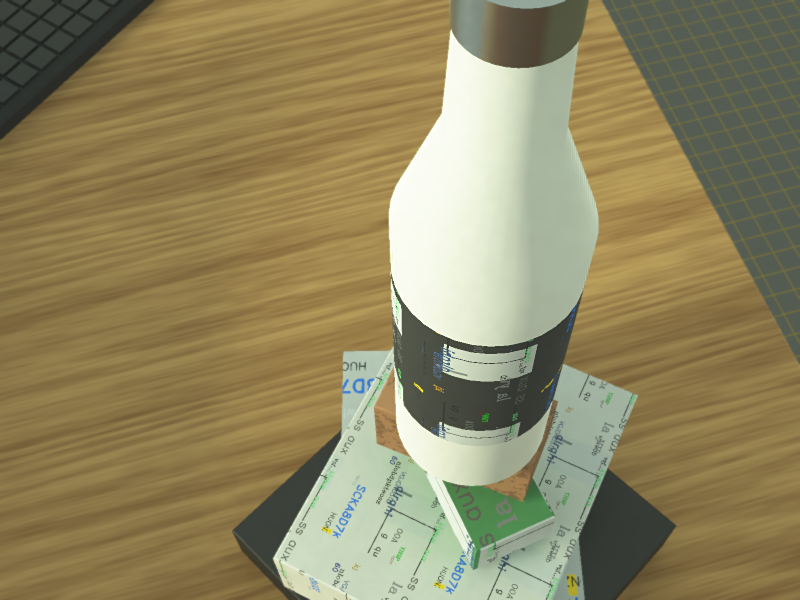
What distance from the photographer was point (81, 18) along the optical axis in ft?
2.47

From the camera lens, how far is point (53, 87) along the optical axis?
0.73 m

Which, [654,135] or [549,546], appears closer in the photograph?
[549,546]

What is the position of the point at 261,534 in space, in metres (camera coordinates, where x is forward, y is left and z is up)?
(0.532, 0.072, -0.122)

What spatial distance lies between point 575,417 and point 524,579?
8.2 cm

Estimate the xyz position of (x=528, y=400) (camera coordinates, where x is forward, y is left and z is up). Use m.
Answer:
(0.338, -0.043, -0.033)

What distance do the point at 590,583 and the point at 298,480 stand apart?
16.1 cm

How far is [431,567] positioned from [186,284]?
0.29 m

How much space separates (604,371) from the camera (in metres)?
0.62

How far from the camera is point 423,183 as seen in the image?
269 millimetres

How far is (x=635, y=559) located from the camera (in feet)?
1.72

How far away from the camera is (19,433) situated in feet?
1.98

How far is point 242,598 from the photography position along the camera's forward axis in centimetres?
55.2

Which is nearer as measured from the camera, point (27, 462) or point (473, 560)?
point (473, 560)

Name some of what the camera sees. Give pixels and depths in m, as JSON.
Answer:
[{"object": "bottle", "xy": [491, 243], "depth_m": 0.264}]

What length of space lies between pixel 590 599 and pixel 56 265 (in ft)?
1.29

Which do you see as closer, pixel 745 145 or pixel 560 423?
pixel 560 423

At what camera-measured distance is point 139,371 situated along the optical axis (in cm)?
62.3
